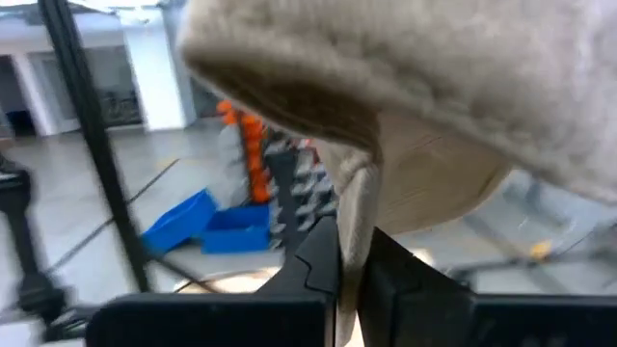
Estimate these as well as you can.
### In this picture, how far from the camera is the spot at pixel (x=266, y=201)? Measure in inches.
The camera is 116.9 inches from the spot at pixel (x=266, y=201).

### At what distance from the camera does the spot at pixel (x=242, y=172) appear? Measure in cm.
Somewhere near 304.8 centimeters.

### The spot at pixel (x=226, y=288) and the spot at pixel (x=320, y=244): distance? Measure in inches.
They're about 35.5 inches apart.

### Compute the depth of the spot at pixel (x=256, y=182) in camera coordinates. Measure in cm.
The depth is 297.5 centimeters.

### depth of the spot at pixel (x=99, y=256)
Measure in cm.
It's about 277.0 centimeters away.

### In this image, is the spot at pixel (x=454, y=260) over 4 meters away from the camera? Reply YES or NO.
NO

